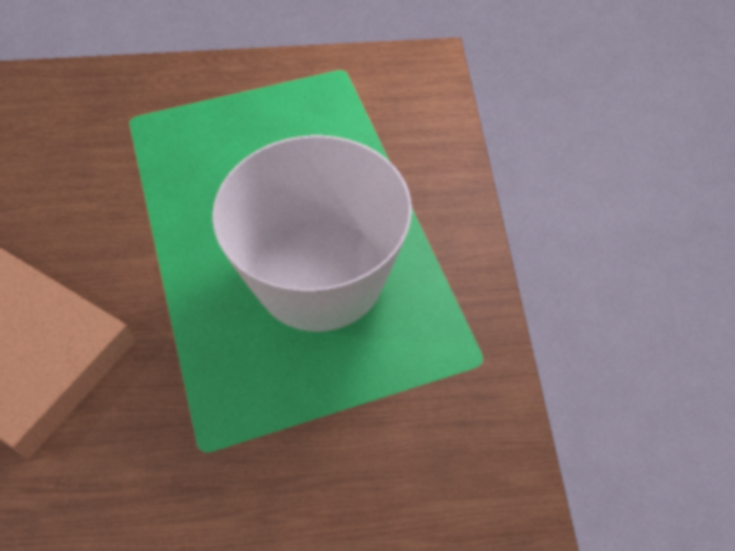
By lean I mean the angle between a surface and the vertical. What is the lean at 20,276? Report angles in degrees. 90°
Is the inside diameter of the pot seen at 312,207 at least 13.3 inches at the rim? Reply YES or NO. NO
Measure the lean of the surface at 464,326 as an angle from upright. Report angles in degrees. 87°
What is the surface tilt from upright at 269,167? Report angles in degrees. 11°
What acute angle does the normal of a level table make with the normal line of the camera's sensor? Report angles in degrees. 34°
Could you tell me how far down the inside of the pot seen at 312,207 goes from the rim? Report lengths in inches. 4.0 inches
